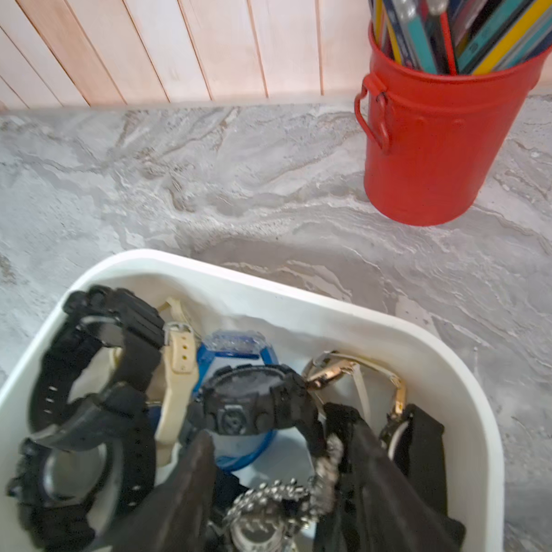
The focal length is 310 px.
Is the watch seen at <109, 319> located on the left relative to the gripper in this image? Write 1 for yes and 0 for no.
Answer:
1
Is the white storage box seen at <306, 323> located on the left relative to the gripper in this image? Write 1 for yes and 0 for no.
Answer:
0
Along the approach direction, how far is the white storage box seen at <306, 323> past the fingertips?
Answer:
Along the tool axis, the white storage box seen at <306, 323> sits beyond the tool tip by 8.8 centimeters.
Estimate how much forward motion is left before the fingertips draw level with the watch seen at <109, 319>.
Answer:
Moving straight along its axis, the tool tip reaches the level of the watch seen at <109, 319> after 7.6 centimeters.
